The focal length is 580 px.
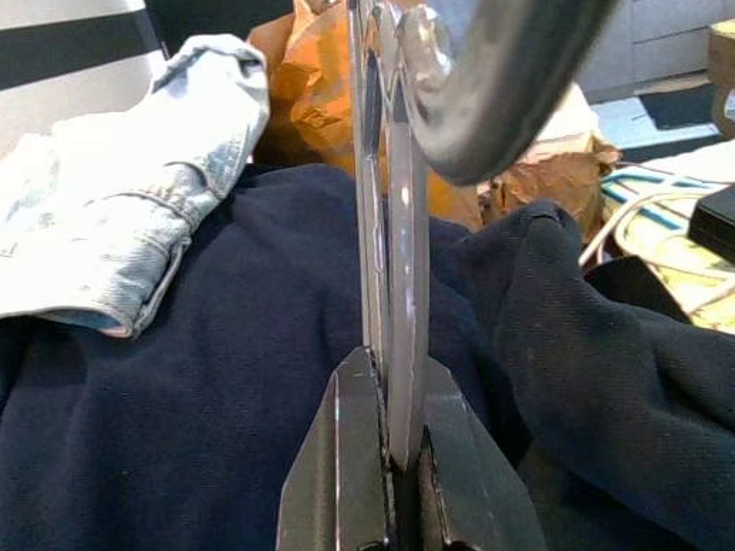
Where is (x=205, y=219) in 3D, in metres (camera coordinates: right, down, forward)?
(-0.088, -0.031, 0.312)

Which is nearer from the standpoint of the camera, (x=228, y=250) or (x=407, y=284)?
(x=407, y=284)

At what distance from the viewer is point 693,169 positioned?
24.04 inches

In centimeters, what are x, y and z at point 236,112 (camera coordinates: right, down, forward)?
(-8.7, -10.8, 38.3)

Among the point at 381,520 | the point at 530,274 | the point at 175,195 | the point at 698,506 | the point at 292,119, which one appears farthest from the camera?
the point at 292,119

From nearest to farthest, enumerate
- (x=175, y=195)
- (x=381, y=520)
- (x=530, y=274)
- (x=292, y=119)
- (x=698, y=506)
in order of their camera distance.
(x=381, y=520) < (x=698, y=506) < (x=530, y=274) < (x=175, y=195) < (x=292, y=119)

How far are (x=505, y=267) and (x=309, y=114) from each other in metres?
0.266

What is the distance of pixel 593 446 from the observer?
0.179 metres

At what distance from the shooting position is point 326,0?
1.835 ft

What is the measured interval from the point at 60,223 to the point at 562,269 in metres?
0.235

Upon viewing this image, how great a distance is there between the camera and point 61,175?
331 millimetres

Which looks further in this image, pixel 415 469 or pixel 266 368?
pixel 266 368

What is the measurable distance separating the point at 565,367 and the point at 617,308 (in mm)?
25

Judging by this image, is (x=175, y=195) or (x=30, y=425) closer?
(x=30, y=425)

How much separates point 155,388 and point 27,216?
0.144m

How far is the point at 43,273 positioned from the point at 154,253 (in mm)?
48

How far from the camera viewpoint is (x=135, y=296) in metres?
0.249

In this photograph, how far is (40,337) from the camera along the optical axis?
0.252 m

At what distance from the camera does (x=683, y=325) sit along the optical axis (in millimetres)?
190

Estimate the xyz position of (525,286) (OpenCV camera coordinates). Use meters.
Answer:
(0.058, 0.004, 0.215)

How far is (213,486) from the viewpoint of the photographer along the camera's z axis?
0.213 meters

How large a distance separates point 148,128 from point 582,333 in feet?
0.966

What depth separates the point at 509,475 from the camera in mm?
73
